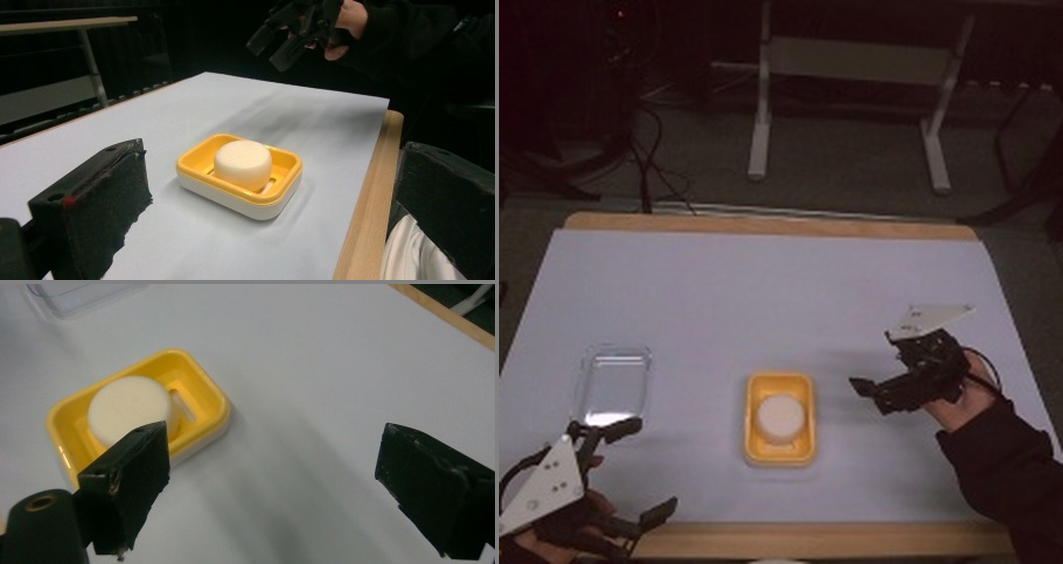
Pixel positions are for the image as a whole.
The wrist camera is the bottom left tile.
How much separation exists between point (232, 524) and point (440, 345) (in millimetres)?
327

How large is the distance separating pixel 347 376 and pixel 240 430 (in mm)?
136

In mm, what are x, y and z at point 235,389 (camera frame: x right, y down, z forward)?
(-12, -35, 263)

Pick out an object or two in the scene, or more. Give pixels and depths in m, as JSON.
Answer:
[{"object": "dish", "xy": [202, 399], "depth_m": 0.237}]

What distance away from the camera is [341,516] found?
0.690 ft

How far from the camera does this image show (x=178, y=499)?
0.209 metres

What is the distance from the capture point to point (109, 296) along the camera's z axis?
317mm

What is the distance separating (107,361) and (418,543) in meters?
0.339

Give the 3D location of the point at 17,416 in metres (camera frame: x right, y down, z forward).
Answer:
(-0.215, -0.007, 0.235)

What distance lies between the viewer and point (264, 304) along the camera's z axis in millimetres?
327

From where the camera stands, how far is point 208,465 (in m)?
0.224

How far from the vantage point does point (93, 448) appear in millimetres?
213

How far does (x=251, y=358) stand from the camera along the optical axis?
284mm

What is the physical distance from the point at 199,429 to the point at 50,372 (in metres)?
0.184

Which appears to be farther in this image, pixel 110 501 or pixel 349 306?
pixel 349 306

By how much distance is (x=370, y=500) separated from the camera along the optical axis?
0.218 m

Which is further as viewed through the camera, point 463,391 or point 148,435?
point 463,391

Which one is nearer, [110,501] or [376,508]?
[110,501]
